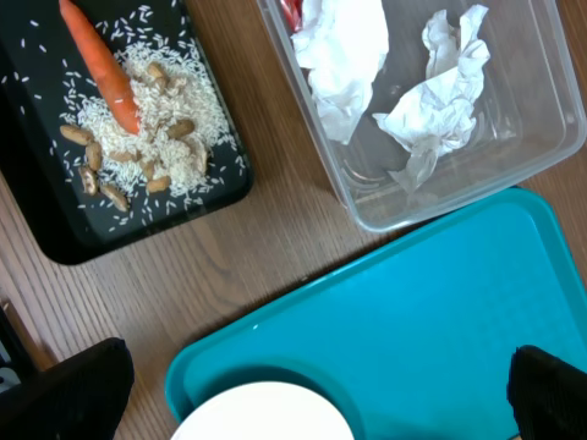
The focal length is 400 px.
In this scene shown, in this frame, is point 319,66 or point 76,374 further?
point 319,66

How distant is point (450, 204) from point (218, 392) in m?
0.285

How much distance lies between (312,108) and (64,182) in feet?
0.772

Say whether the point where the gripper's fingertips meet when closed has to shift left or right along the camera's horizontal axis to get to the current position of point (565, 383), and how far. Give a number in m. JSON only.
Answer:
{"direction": "right", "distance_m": 0.046}

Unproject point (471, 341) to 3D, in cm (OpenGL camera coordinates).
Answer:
(18.4, -12.6, -39.6)

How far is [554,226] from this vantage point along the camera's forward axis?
370 millimetres

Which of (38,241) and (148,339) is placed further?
(148,339)

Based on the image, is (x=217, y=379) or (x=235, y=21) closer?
(x=235, y=21)

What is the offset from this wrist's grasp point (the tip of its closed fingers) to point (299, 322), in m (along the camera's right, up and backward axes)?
(0.000, -0.066, -0.293)

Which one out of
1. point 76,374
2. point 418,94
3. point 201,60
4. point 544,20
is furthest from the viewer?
point 201,60

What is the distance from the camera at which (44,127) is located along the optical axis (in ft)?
1.181

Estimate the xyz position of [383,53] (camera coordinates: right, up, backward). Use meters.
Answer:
(0.074, 0.137, -0.321)

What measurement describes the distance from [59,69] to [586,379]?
16.34 inches

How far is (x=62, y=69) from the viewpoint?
355mm

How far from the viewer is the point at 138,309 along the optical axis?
1.257 feet

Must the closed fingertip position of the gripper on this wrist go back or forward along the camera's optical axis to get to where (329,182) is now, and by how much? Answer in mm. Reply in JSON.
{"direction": "forward", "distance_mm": 279}

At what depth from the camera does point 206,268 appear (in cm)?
38.0

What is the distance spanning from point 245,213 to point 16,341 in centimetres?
24.0

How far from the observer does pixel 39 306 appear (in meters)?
0.380

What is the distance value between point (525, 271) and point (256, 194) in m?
0.282

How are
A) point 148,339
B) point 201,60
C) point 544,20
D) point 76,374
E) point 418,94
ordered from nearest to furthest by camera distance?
point 76,374 < point 544,20 < point 418,94 < point 201,60 < point 148,339

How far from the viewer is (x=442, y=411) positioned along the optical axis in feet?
1.323

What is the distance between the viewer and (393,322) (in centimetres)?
39.1

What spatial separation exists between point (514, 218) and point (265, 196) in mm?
247

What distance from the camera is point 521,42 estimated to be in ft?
0.972

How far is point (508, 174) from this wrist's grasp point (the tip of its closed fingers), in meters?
0.248

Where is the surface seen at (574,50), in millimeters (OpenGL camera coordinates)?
(274, 166, -366)
